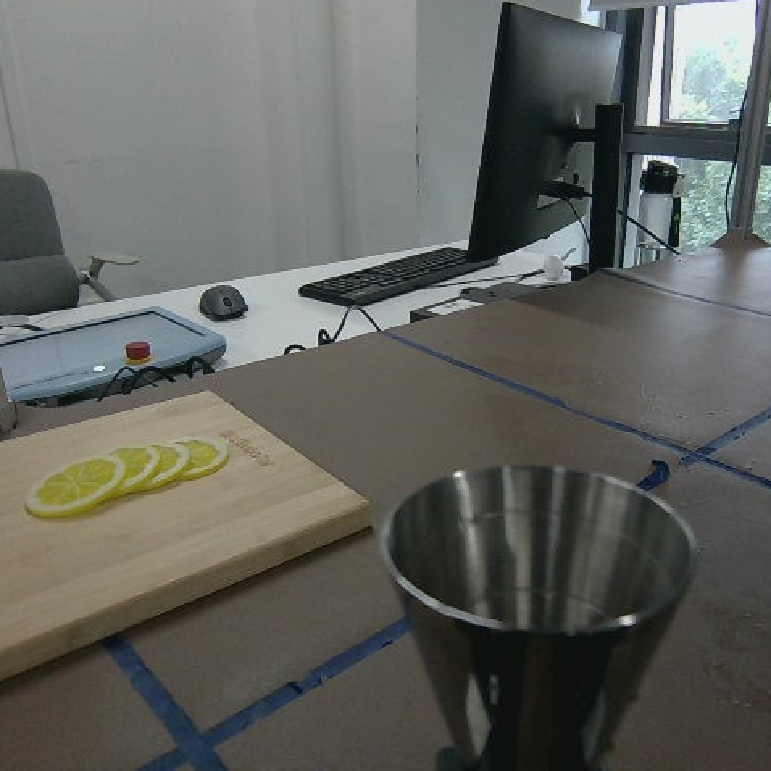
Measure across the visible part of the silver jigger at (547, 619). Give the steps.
Real span ≈ 6.5 cm
Edge pixels: (410, 619), (668, 619)
Span in the image = 668 − 410 = 258 px
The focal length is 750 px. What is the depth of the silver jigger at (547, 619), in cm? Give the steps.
Depth = focal length × real span ÷ span in the image = 750 × 6.5 ÷ 258 = 18.9 cm
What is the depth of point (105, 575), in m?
0.395
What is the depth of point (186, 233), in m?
2.628
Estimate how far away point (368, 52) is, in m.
2.359
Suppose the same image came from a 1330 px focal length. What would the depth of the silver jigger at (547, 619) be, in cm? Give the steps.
Depth = focal length × real span ÷ span in the image = 1330 × 6.5 ÷ 258 = 33.5 cm
